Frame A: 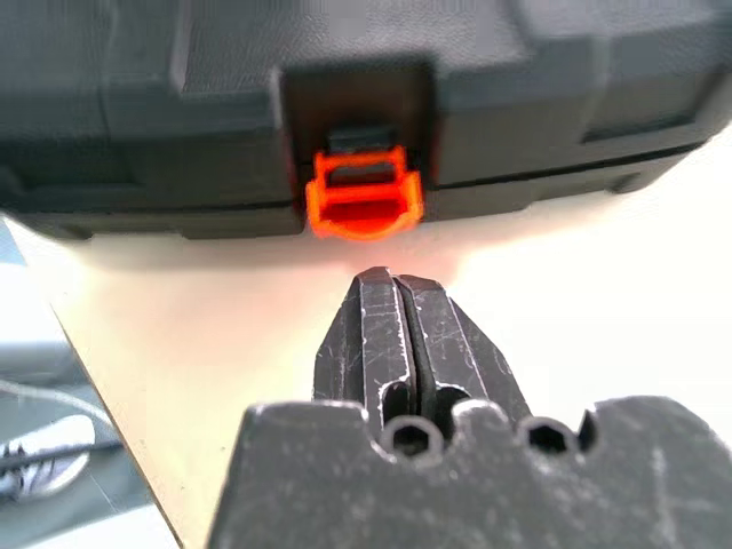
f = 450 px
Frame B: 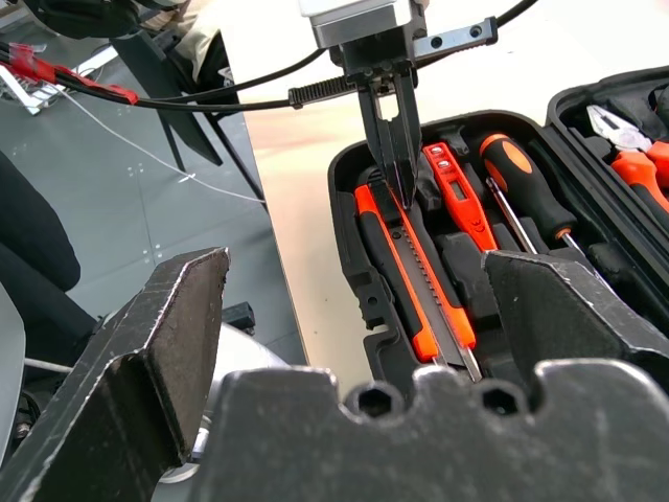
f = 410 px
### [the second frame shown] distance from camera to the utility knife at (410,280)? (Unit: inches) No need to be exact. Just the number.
9

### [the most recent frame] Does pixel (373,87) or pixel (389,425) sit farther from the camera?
pixel (373,87)

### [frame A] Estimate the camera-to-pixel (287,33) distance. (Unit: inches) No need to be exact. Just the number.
4

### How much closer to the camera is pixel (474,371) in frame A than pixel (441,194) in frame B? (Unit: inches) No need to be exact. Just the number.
7

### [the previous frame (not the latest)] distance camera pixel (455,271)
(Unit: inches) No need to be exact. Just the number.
6

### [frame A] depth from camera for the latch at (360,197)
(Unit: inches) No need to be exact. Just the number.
5

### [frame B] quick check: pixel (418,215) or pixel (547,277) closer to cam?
pixel (547,277)

